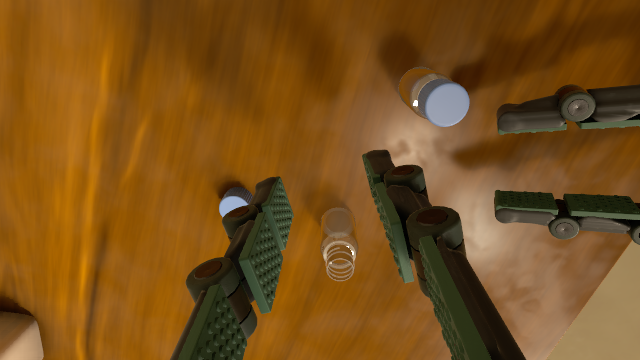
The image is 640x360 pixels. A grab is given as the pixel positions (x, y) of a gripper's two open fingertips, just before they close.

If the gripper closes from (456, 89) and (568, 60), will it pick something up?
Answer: No

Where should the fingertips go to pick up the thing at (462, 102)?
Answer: [[410, 128], [455, 61]]

